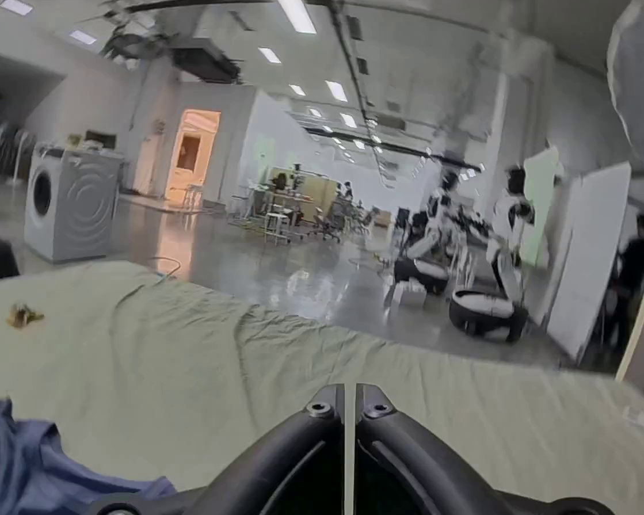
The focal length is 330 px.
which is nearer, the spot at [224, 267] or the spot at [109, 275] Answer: spot at [109, 275]
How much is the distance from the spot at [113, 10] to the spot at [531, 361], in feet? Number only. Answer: 28.4
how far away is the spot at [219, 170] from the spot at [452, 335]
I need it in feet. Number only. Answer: 19.7
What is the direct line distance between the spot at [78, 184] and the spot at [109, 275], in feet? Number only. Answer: 5.2
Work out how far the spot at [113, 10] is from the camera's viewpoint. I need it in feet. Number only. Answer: 14.7
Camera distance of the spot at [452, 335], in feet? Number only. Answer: 8.6
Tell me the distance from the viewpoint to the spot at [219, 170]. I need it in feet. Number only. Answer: 22.5
